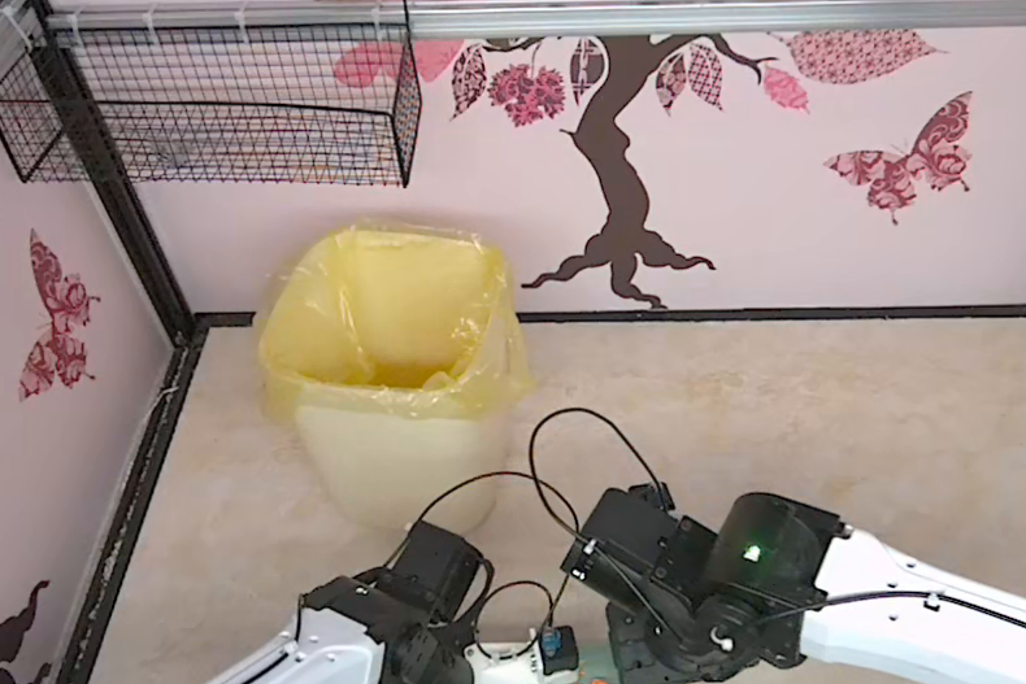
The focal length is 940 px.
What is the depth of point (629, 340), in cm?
121.6
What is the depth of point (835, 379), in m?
1.174
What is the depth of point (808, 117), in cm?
107.1
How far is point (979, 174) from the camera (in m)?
1.149
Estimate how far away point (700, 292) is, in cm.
125.1
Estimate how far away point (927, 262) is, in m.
1.226
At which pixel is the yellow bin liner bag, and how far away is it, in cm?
(360, 318), 99.9 cm
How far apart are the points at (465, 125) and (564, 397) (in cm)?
33.8
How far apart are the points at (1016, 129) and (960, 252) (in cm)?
17.0
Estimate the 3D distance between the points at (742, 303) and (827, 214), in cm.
16.3
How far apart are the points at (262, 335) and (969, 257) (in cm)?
87.7
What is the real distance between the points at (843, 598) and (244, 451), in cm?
81.7
